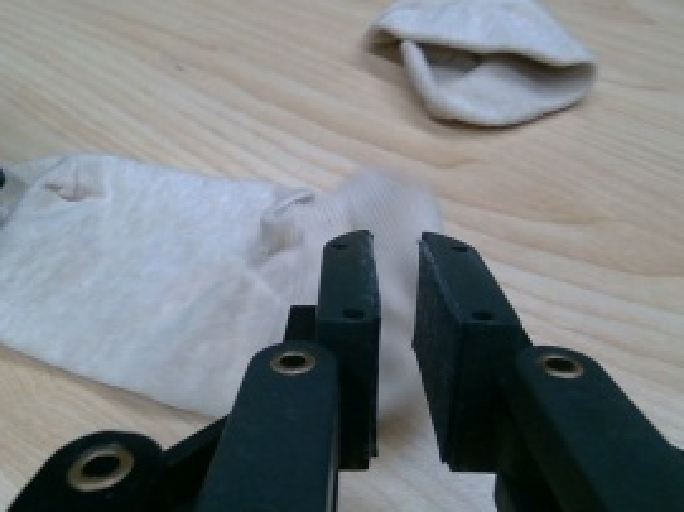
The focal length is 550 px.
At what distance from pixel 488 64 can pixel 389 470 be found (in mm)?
171

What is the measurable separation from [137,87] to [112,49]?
3.5 cm

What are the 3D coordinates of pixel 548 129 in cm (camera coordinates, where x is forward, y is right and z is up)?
(22.5, 8.5, 5.2)

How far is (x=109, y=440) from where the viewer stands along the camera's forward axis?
5.7 centimetres

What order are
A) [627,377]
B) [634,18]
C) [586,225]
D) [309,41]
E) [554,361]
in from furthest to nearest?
[634,18] > [309,41] > [586,225] > [627,377] > [554,361]

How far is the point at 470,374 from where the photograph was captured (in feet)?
0.231

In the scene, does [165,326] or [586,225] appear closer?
[165,326]

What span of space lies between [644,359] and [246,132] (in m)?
0.161

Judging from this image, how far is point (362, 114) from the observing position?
0.746 feet

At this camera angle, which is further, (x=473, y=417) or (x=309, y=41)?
(x=309, y=41)

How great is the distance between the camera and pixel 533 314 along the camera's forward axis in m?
0.166

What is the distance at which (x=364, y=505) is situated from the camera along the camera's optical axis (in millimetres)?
131

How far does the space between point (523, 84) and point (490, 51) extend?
0.020 m

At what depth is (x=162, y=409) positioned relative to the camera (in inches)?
5.62

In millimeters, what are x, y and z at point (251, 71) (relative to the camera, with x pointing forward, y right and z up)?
(244, -40, 82)

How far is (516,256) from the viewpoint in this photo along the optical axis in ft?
0.593

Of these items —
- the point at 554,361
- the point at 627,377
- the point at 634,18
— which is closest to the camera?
the point at 554,361

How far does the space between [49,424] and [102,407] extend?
0.50 inches

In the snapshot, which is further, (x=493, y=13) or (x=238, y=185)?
(x=493, y=13)

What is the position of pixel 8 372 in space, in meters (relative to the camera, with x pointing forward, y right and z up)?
(0.148, -0.090, -0.031)

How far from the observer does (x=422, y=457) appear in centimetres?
13.8

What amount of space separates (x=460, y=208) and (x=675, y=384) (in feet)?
0.280

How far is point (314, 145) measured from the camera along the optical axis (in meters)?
0.214
